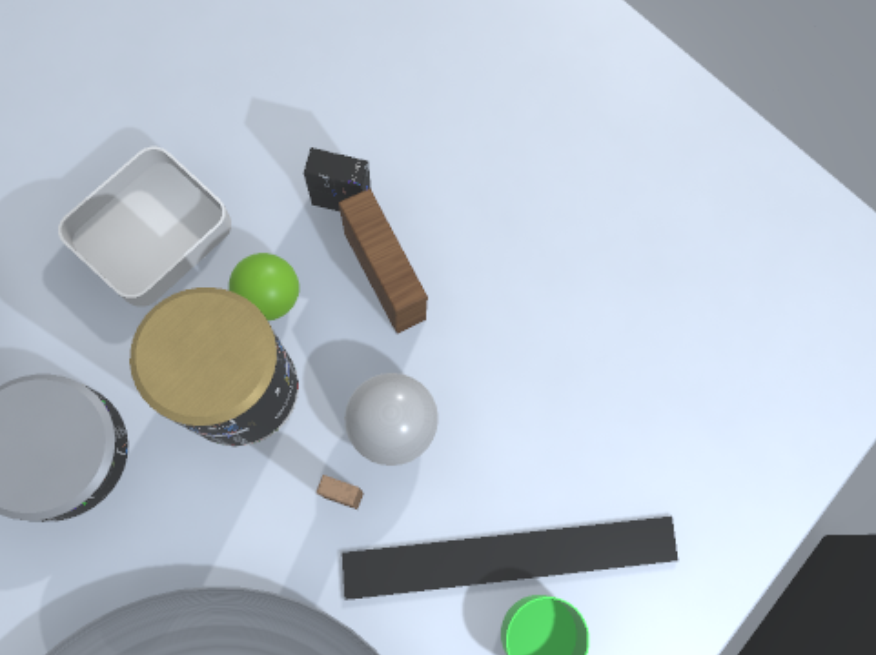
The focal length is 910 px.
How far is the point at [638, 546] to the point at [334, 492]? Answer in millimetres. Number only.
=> 201
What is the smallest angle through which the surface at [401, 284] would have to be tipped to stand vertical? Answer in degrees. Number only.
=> 90
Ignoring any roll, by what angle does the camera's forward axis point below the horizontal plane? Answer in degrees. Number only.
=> 76
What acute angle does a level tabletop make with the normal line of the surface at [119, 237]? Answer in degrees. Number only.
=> 90
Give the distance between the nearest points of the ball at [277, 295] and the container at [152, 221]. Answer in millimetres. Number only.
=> 27
